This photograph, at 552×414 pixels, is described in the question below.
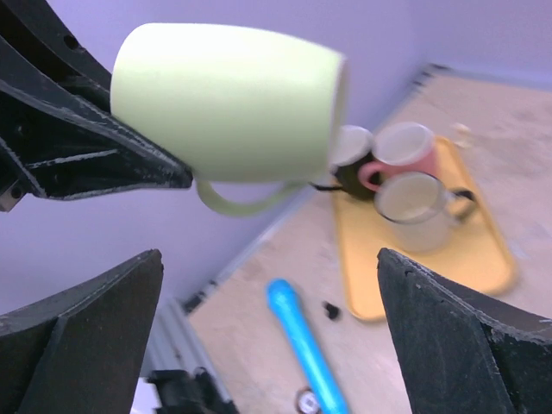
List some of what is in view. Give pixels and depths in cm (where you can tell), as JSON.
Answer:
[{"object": "black mug", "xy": [350, 169], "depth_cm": 58.4}, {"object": "pink mug", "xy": [404, 151], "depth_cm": 57.6}, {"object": "clear glass mug", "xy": [416, 207]}, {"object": "tray", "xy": [493, 259], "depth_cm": 48.7}]

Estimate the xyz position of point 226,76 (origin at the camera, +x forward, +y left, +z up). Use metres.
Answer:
(0.177, 0.023, 0.061)

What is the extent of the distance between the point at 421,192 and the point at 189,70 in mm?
447

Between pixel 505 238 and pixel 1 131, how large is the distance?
1.803ft

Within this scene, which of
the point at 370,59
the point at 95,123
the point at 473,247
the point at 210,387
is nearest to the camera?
the point at 95,123

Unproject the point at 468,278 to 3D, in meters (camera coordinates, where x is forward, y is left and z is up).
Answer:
(0.487, -0.251, -0.093)

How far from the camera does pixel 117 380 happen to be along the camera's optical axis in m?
0.108

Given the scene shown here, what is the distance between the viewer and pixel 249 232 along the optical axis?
0.766 meters

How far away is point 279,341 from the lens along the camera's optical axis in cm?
56.6

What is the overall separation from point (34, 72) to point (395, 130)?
0.518 metres

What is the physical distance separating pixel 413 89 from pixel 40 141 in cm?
76.8

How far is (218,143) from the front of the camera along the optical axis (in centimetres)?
18.9

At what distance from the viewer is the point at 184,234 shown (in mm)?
688

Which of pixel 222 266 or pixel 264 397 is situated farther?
pixel 222 266

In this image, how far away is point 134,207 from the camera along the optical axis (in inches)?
24.32

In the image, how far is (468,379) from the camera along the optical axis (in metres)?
0.081

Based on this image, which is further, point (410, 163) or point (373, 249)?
point (373, 249)

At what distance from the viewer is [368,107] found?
802 millimetres
